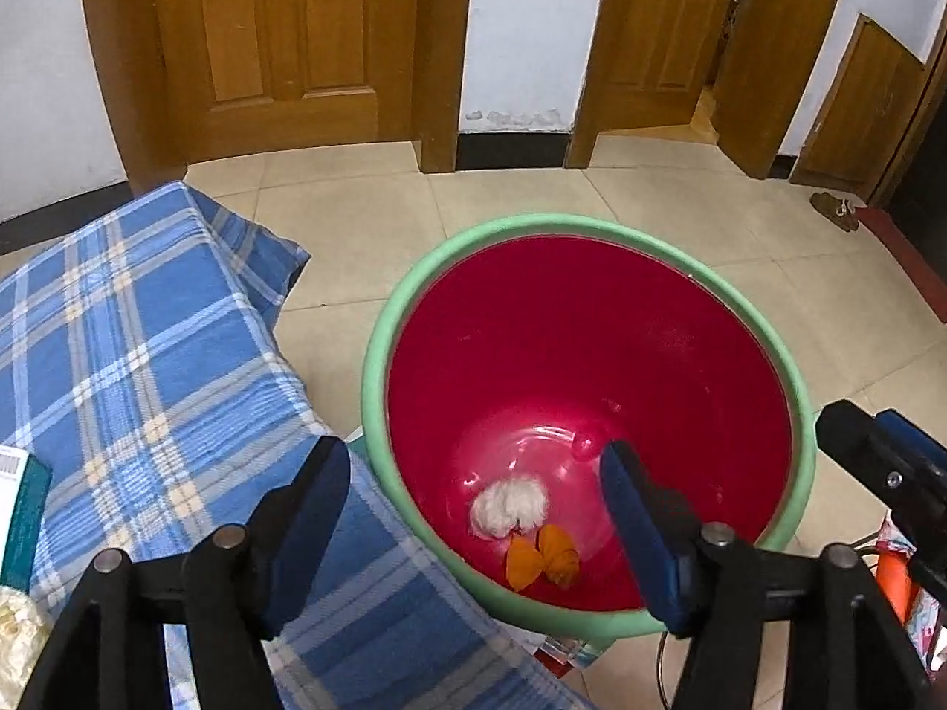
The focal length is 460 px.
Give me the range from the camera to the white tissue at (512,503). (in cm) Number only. 39.1
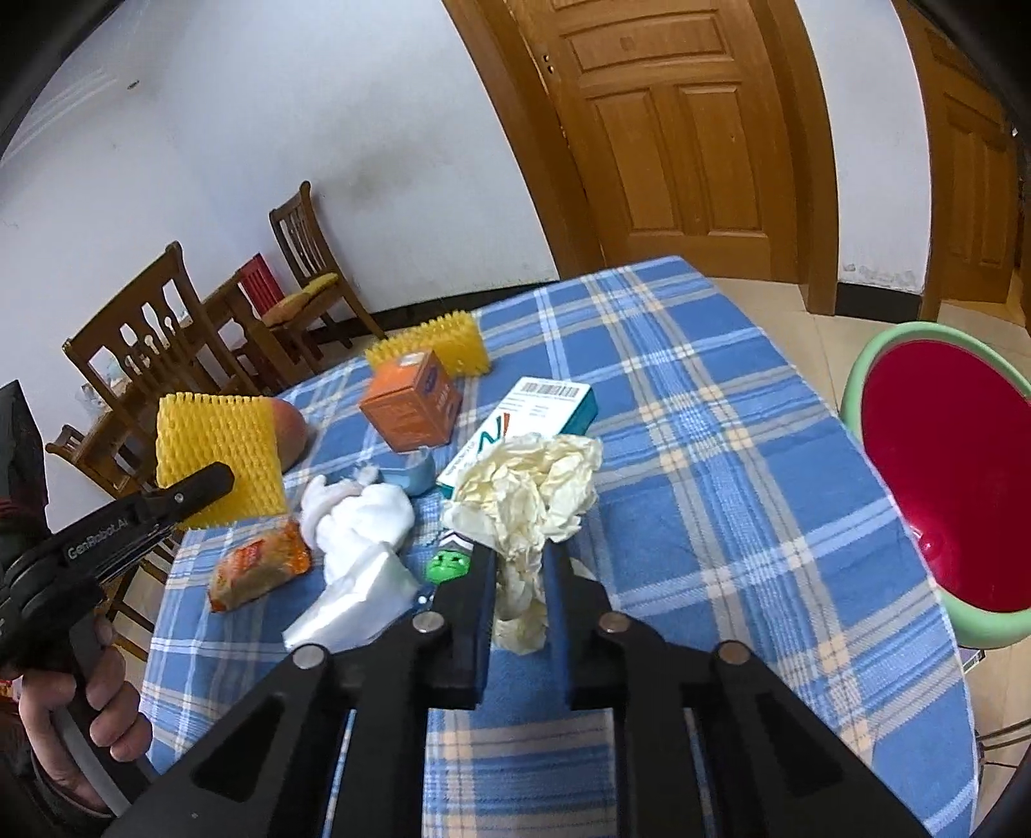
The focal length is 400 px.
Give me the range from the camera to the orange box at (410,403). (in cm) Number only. 22.8
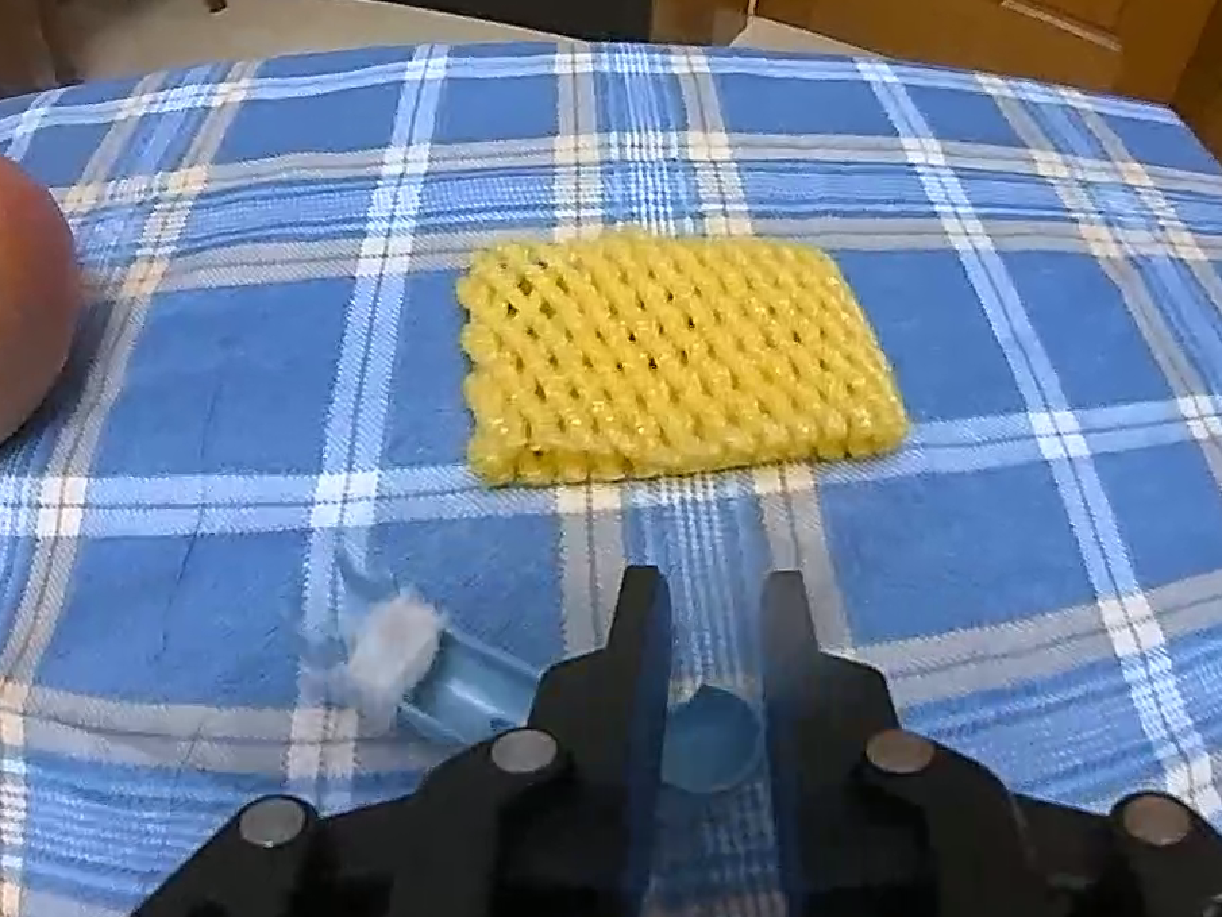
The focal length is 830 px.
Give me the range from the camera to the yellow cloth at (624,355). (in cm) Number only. 15.9
